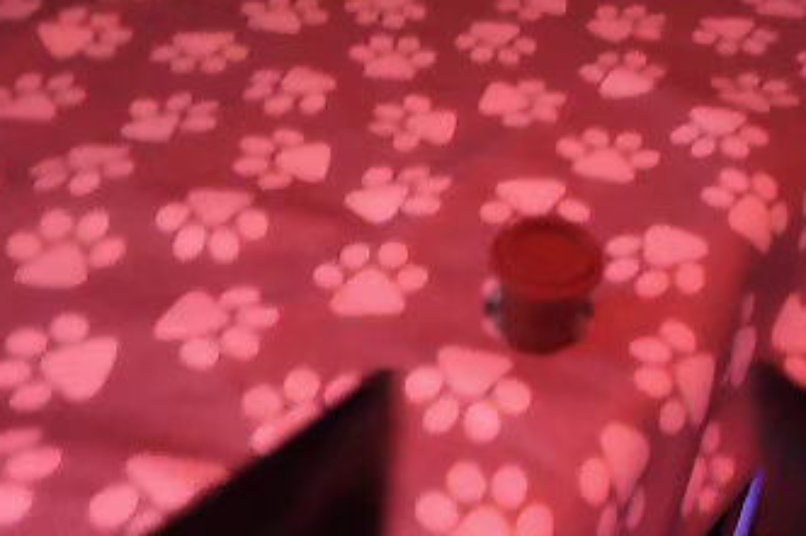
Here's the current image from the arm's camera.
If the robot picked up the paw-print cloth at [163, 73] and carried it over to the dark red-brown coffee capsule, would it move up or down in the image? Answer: down
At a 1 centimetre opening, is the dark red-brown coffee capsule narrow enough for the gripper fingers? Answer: no
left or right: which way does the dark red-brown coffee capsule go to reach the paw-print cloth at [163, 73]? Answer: left
